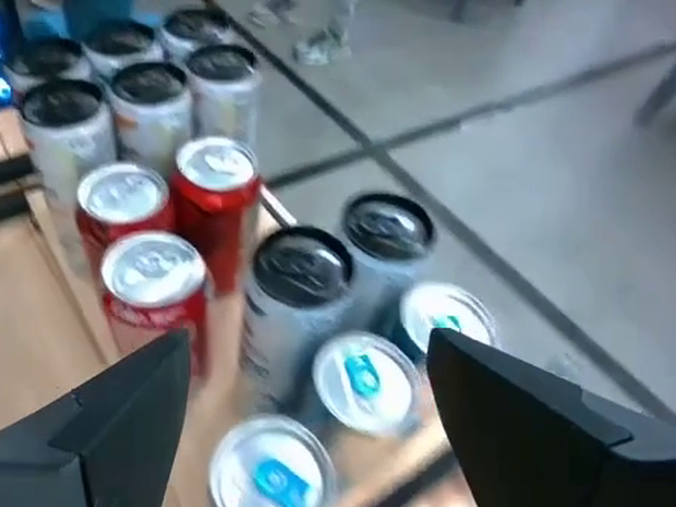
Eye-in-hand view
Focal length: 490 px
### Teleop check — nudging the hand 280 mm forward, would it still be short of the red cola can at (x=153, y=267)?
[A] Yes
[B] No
B

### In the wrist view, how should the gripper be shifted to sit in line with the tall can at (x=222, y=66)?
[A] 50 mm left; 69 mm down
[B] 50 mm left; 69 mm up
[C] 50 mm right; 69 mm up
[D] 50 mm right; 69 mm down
B

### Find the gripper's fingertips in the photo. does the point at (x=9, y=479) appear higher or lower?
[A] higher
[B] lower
B

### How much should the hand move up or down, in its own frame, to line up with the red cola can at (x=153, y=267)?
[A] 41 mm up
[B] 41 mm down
B

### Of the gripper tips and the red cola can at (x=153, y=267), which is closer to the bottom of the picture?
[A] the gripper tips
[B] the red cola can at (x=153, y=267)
A

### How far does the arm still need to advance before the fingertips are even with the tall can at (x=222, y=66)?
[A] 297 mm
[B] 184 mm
A

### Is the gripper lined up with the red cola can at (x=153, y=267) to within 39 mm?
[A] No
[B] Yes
A

